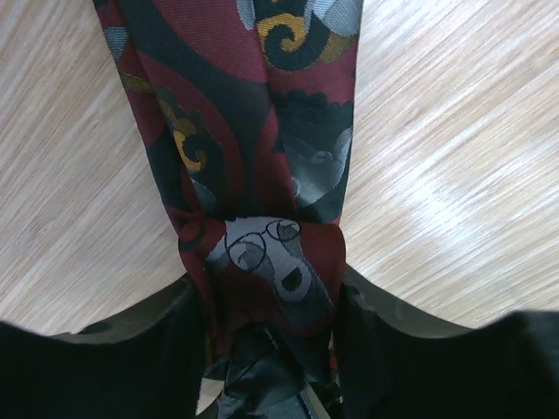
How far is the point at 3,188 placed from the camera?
0.117 m

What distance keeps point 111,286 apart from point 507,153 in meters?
0.178

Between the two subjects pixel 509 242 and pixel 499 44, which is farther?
pixel 509 242

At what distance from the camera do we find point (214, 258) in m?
0.102

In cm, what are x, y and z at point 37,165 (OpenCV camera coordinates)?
(-8.1, -1.5, 11.3)

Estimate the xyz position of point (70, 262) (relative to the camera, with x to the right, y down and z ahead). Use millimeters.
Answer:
(-88, 21, 142)

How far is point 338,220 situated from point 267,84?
0.187ft

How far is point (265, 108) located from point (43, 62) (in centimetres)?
6.3

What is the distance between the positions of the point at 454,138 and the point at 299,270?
80 millimetres

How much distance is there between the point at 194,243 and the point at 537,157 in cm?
14.1

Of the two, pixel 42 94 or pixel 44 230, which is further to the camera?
pixel 44 230

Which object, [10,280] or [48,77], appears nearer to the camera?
[48,77]

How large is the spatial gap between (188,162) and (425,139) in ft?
0.283

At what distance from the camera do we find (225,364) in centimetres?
11.7

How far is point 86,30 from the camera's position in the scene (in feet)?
0.299

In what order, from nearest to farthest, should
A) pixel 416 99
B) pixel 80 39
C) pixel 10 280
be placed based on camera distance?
pixel 80 39
pixel 416 99
pixel 10 280

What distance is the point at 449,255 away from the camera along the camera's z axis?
0.172m

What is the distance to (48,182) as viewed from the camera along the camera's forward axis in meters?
0.118

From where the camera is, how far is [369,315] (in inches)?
3.05

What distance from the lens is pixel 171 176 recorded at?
11.1 cm

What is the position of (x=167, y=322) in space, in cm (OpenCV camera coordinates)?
(-2.5, 2.4, 7.5)

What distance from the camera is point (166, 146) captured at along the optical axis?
0.105 m

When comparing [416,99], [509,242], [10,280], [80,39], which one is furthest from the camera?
[509,242]
